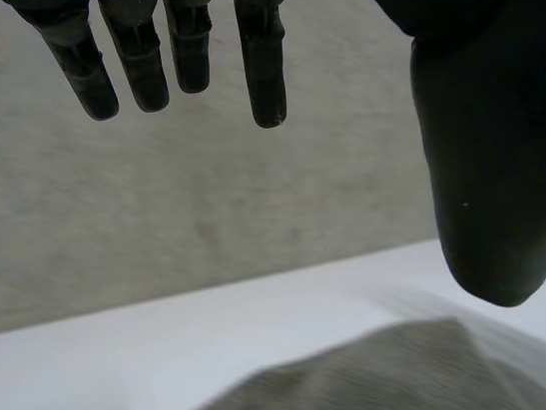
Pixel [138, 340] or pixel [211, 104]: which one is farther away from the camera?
pixel [211, 104]
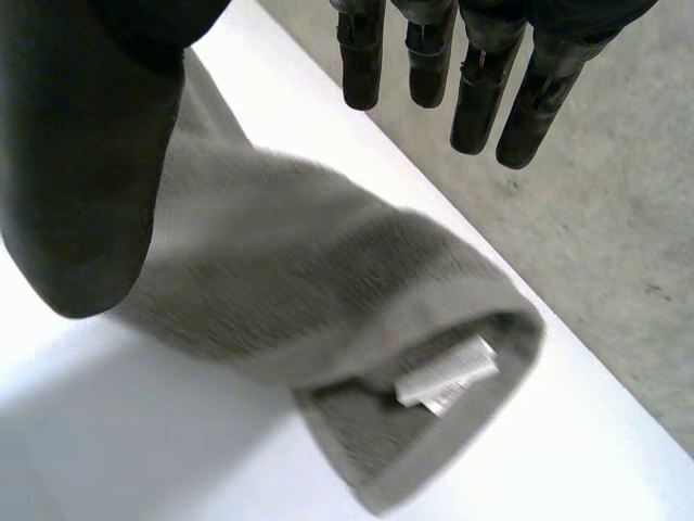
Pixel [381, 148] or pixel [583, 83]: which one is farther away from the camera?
pixel [381, 148]
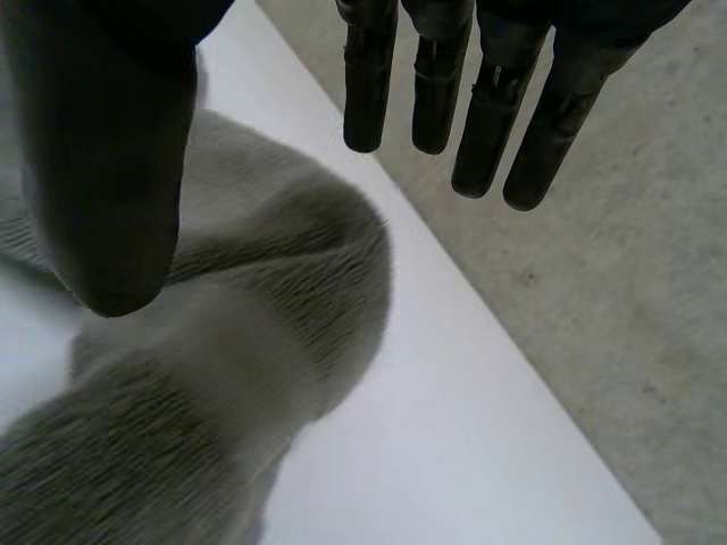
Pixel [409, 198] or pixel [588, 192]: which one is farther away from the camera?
pixel [409, 198]
